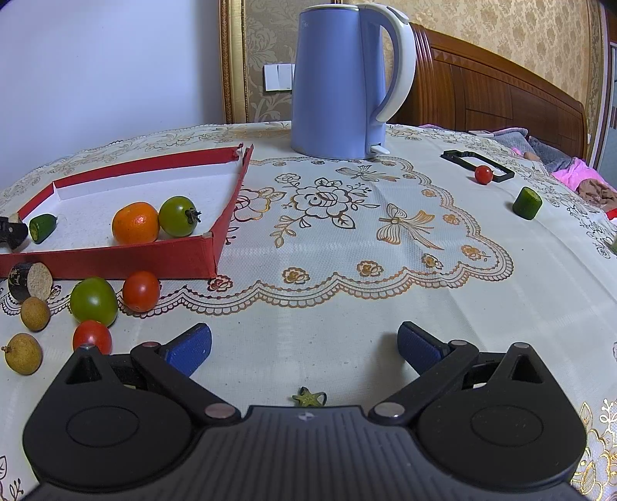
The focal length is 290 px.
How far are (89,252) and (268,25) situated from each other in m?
0.86

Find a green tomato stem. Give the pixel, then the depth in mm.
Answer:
[309,399], 123 mm

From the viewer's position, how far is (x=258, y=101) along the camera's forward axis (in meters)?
0.81

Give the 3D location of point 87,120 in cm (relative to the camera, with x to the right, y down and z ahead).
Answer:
(-76.4, -47.9, 70.5)

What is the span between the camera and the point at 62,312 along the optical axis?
159 millimetres

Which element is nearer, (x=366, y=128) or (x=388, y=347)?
(x=388, y=347)

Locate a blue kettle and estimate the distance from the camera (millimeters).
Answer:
(339, 81), 327 millimeters

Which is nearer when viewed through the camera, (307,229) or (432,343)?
(432,343)

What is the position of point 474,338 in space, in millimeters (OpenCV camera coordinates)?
(102, 49, 148)

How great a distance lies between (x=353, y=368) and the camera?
0.455ft

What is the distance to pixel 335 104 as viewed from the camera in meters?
0.35

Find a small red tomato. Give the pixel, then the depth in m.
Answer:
(483, 174), 0.336 m

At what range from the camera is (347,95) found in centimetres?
33.8

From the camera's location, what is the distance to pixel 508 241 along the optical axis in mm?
231

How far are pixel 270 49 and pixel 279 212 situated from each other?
0.75 m

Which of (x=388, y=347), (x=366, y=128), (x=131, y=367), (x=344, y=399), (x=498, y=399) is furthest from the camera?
(x=366, y=128)

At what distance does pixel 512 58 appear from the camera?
3.006 ft

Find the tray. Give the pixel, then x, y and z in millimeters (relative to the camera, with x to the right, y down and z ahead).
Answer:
(116, 259), at (-134, 1, 173)

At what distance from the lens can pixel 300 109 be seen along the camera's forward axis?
0.38 metres

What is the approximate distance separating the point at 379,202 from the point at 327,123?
0.16m

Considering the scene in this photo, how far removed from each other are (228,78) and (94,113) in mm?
501
